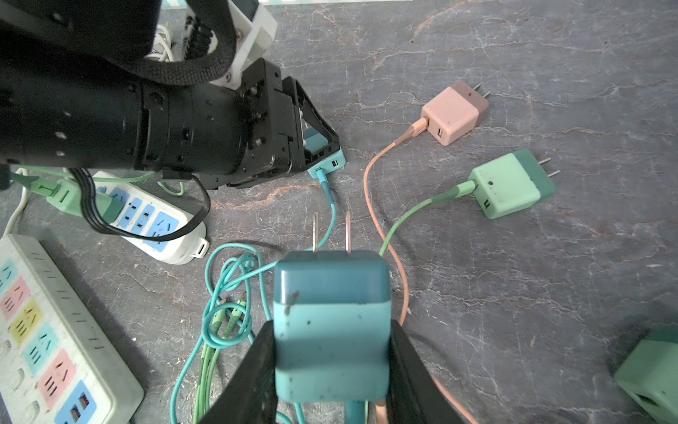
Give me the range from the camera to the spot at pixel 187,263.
26.4 centimeters

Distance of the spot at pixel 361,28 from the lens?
32.9 centimeters

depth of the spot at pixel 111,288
27.7 centimeters

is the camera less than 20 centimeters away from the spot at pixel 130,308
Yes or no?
no

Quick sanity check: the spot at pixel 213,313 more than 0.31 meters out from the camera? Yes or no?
no

